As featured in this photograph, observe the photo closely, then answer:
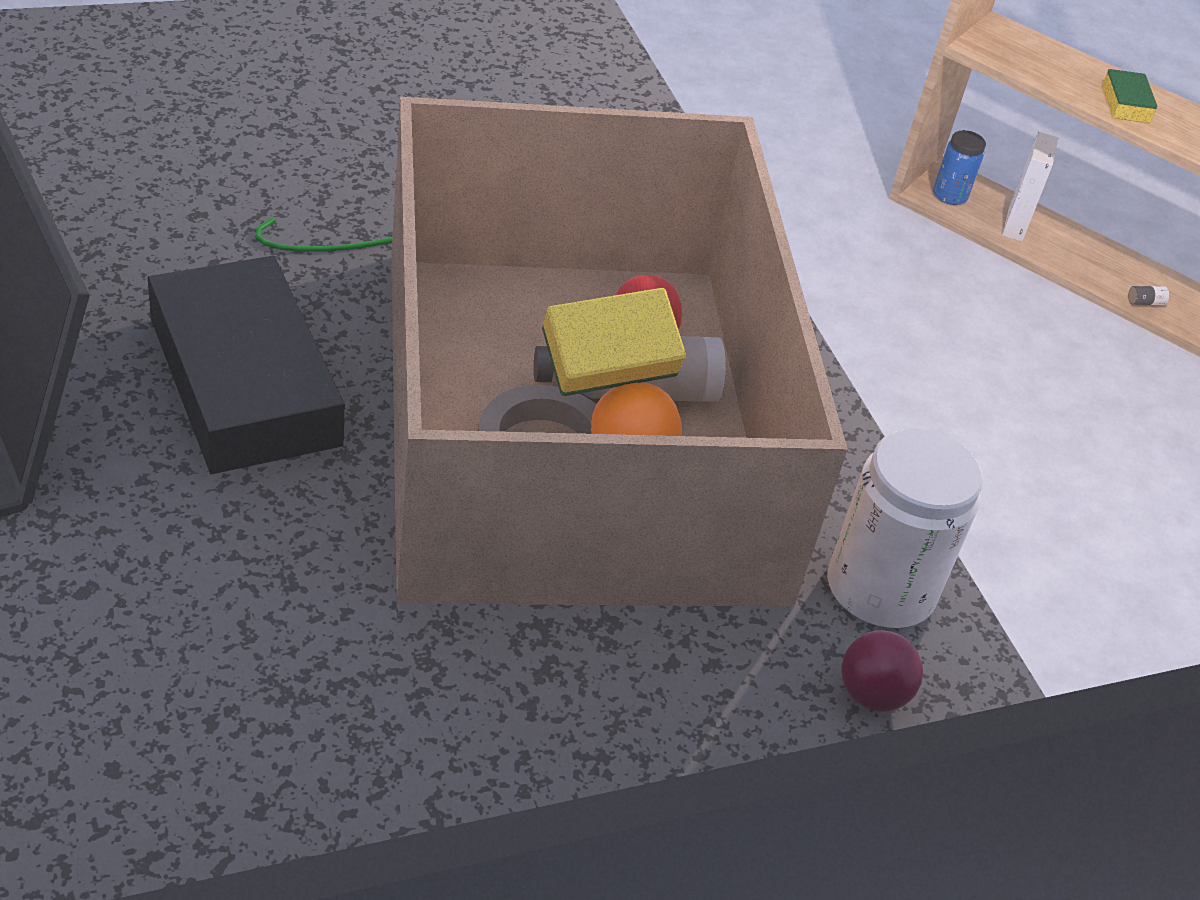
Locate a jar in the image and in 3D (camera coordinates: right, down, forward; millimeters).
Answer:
(905, 527), at (216, 55, 1158)

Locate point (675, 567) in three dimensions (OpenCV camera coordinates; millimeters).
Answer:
(55, 86, 1195)

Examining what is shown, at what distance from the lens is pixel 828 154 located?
313.0cm

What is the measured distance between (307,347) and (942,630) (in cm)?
54.3

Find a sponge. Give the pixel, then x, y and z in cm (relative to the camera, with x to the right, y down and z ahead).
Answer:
(613, 341), at (1.0, -8.2, 123.5)

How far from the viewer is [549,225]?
1452mm

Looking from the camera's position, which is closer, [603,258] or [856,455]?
[856,455]

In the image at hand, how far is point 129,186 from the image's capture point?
58.81 inches

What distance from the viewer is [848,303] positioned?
2.814 metres

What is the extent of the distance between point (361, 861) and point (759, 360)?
72.4 cm

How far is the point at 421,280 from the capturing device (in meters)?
1.450

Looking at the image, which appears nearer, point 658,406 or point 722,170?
point 658,406

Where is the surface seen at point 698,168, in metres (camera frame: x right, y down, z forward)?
(0.086, -0.245, 1.424)

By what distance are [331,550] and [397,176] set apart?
13.40 inches

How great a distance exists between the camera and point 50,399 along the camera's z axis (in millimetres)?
1146

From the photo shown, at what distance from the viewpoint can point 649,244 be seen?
4.851 ft

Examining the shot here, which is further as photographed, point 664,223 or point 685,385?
point 664,223

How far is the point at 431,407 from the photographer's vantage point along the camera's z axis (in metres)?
1.338

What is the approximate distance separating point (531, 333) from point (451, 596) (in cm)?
31.1
